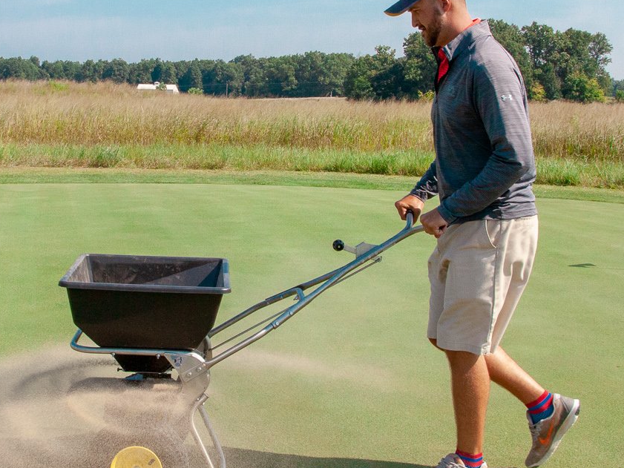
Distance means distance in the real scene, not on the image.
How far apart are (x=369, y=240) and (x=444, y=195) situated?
186 inches

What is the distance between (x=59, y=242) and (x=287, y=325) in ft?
8.92

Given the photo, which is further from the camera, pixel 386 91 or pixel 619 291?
pixel 386 91

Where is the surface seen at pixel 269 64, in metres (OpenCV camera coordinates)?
(-3.87, -15.06, 75.13)

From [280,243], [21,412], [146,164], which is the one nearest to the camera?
[21,412]

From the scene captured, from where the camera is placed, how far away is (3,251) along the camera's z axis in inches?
264

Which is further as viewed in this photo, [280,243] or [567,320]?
[280,243]

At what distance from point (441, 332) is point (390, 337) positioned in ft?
5.64

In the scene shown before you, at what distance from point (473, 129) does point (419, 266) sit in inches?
143

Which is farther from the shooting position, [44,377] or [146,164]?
[146,164]

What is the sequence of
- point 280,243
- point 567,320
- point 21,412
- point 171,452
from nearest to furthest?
point 171,452 → point 21,412 → point 567,320 → point 280,243

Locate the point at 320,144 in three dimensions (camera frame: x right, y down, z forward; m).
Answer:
(0.17, -2.15, 20.34)

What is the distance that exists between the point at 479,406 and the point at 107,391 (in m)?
1.47

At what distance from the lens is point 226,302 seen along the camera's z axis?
18.5 feet

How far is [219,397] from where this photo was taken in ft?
13.6

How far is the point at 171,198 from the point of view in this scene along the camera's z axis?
998 cm

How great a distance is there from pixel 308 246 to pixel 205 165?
10.3 meters

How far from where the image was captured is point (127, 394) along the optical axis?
335 cm

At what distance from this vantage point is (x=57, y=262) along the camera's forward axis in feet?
21.0

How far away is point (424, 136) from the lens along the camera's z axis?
1979 cm

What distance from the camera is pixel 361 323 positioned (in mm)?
5315

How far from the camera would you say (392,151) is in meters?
18.6

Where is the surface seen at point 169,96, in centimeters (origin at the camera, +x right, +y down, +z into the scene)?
(-383, -369, 2234)
